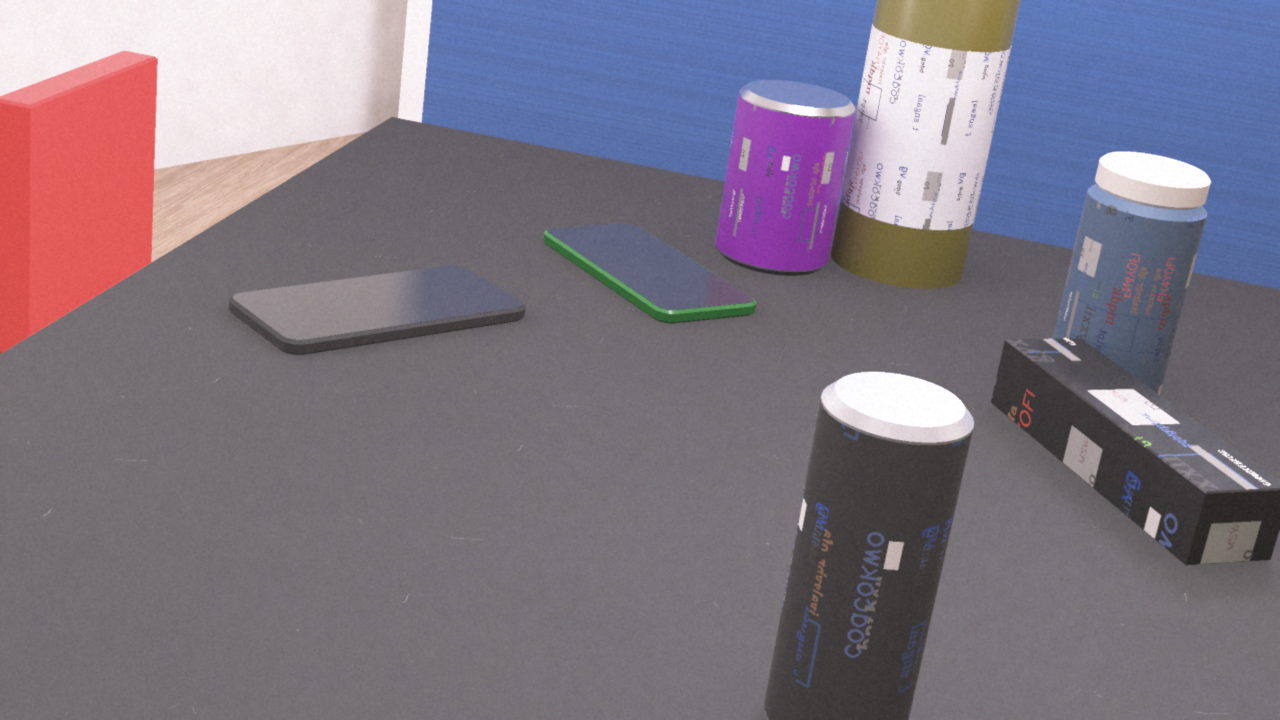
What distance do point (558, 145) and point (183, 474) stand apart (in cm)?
72.1

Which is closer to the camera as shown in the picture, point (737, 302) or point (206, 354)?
point (206, 354)

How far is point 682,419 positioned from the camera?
2.985 feet

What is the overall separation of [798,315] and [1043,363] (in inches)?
7.05

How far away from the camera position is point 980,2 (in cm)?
108.4

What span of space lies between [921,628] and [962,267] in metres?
0.573

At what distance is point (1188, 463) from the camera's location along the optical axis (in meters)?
0.844

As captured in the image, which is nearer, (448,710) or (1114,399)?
(448,710)

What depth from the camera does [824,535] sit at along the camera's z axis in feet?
2.024

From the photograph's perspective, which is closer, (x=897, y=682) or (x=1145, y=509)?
(x=897, y=682)

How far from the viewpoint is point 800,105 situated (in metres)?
1.100

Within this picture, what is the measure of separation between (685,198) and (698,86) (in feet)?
0.579

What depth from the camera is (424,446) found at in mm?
841

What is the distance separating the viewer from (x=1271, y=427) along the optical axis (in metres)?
1.008

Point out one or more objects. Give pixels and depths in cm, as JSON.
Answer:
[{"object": "box", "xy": [1140, 451], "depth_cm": 86.1}, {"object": "jar", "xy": [1134, 261], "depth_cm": 96.4}]

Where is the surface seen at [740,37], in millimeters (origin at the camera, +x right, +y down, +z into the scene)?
(78, -250, 1391)

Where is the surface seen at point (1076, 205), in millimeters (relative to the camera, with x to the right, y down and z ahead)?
(335, -119, 1376)

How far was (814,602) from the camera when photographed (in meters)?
0.626
